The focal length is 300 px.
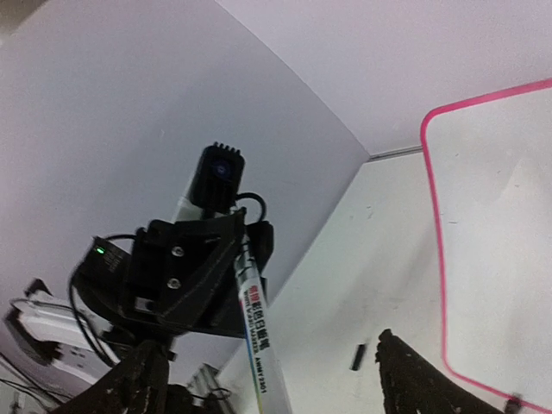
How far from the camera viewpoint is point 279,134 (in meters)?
0.746

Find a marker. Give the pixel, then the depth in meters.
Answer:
(254,320), 0.114 meters

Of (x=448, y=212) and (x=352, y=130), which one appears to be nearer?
(x=448, y=212)

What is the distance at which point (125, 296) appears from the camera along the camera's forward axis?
0.557 feet

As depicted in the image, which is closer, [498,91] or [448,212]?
[498,91]

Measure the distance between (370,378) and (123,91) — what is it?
73.4 cm

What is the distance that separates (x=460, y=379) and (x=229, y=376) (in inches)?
20.33

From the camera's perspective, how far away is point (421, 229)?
0.482m

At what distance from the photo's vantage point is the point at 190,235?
0.172 metres

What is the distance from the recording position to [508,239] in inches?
7.01

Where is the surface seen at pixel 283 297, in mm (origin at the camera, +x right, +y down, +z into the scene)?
(33, 212, 685)

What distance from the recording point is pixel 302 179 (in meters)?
0.771

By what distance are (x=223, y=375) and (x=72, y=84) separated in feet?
2.522

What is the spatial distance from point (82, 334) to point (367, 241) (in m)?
0.522

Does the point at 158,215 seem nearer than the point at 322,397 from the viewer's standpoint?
No

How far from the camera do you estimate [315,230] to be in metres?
0.784

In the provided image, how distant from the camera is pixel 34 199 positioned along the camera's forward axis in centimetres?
51.0

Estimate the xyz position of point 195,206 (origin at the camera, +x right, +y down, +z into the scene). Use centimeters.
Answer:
(-5.7, -0.1, 22.6)
